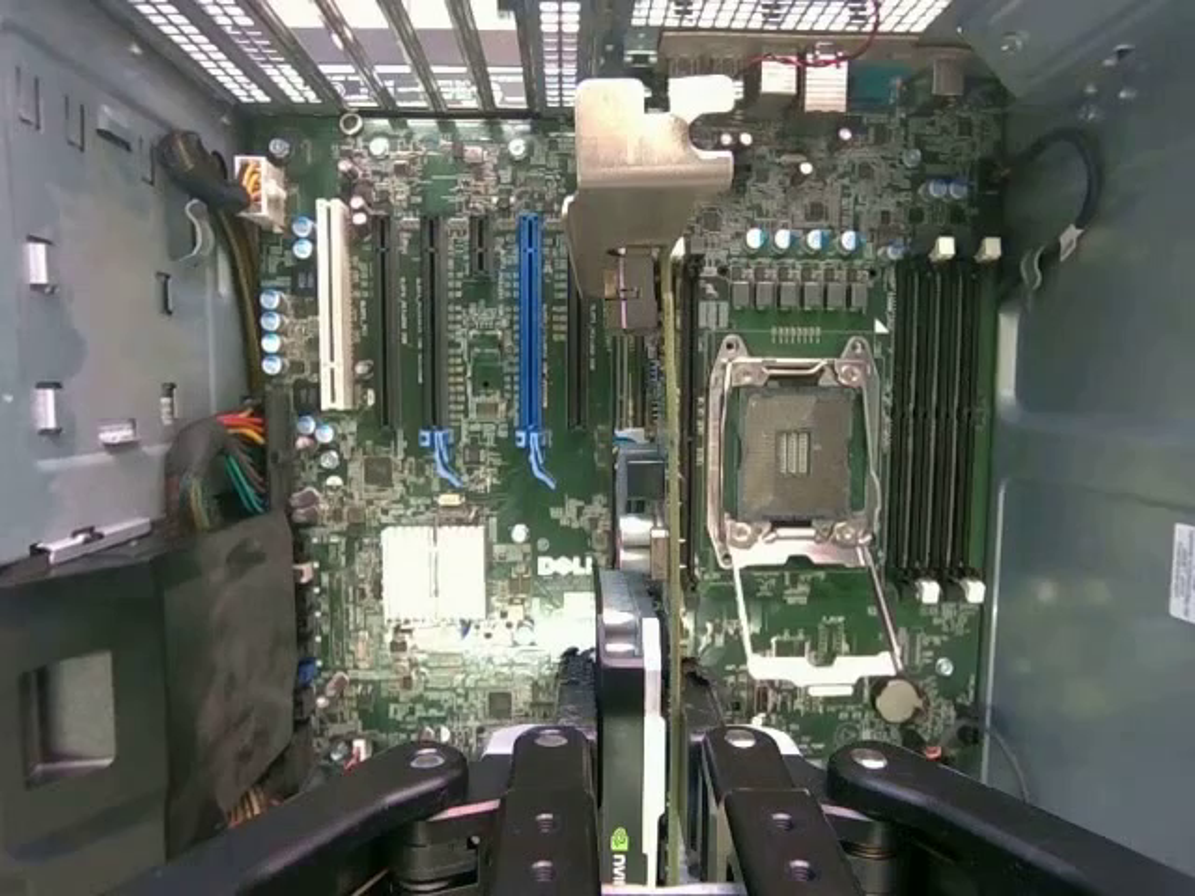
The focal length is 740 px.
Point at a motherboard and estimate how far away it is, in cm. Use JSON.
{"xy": [478, 415], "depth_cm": 32.0}
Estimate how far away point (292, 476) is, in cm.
31.3
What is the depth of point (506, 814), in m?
0.08
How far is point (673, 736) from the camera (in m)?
0.13
